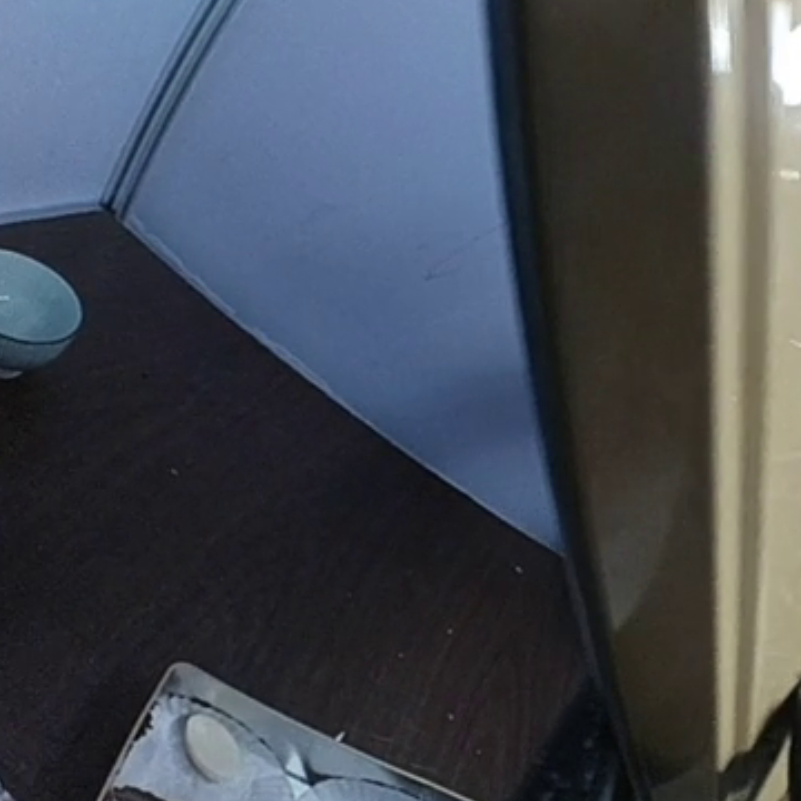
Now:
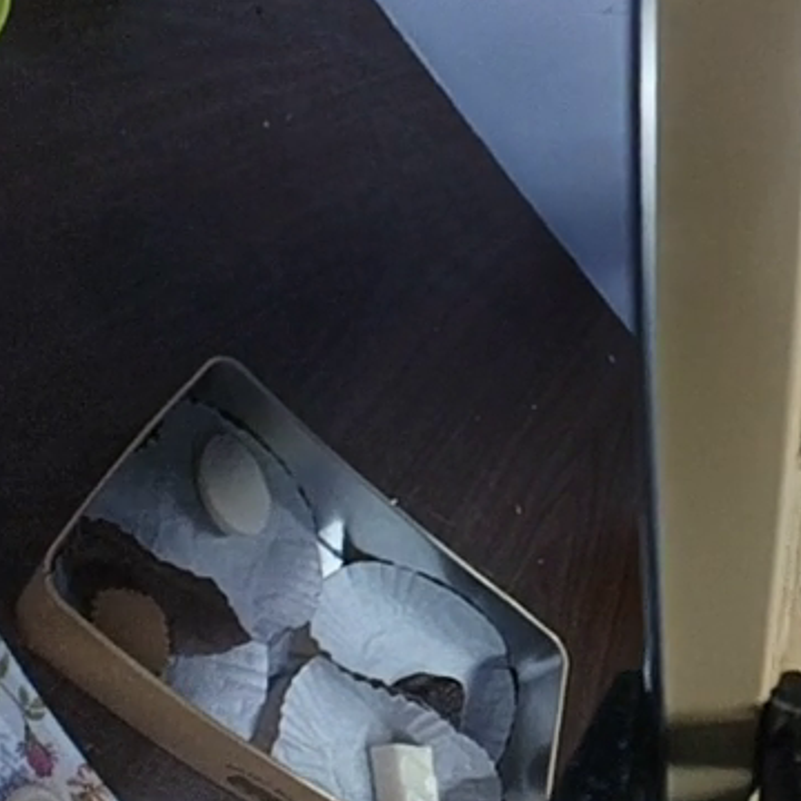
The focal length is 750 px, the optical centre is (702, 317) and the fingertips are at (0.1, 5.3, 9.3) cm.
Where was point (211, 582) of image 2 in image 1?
out of view
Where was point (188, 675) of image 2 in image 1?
out of view
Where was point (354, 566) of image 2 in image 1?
[318, 786]
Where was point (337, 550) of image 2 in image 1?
[301, 777]
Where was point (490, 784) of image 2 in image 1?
out of view
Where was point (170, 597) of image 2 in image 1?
out of view
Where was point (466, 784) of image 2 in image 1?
out of view
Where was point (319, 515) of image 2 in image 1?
[281, 755]
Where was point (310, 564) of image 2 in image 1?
[283, 790]
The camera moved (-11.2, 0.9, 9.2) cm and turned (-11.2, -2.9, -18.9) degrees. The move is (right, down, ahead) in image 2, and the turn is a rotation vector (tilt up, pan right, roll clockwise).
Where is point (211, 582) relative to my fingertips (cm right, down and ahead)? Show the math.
Match in image 1: out of view, so can't triangulate
Estimated depth: about 19.0 cm
Right of the camera: about -15.4 cm
Down from the camera: about 8.3 cm
From the fingertips = (right, down, depth) - fingertips = (-15.4, 8.3, 19.0) - (0.1, 5.3, 9.3) = (-15.5, 3.0, 9.7) cm
Between the fingers? no
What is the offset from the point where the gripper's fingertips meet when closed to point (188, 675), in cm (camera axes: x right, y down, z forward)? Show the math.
Match in image 1: out of view, so can't triangulate
Estimated depth: about 18.6 cm
Right of the camera: about -16.8 cm
Down from the camera: about 11.7 cm
From the fingertips = (right, down, depth) - fingertips = (-16.8, 11.7, 18.6) - (0.1, 5.3, 9.3) = (-16.9, 6.4, 9.3) cm
Between the fingers? no
